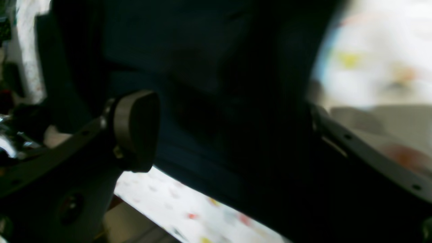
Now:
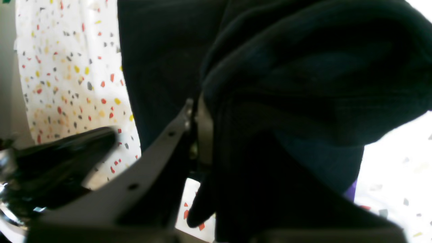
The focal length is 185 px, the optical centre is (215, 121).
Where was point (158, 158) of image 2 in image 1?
on the gripper
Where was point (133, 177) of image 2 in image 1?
on the gripper
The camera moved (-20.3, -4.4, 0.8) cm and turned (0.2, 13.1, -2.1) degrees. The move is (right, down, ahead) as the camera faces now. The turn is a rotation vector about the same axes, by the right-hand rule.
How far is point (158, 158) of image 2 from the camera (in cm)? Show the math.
Same point in image 1: it moves with the camera, so can't triangulate
Depth ≈ 6.8 cm
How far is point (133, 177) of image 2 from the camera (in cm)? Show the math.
Same point in image 1: it moves with the camera, so can't triangulate
Depth ≈ 5.8 cm
